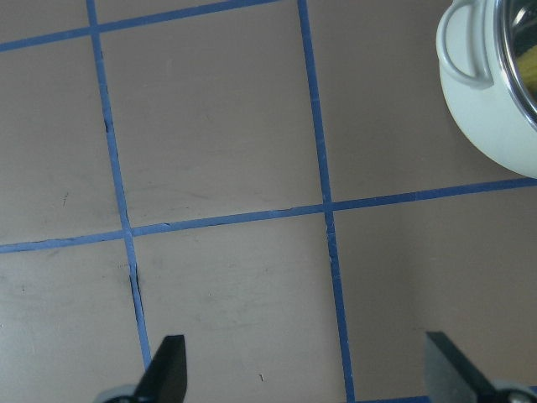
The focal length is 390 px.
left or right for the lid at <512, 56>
right
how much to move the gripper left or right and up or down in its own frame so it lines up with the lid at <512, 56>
0.163 metres to the right, 0.150 metres up
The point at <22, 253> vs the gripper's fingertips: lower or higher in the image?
higher
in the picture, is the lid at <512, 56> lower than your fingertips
no
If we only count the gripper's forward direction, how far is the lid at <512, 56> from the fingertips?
0.136 metres
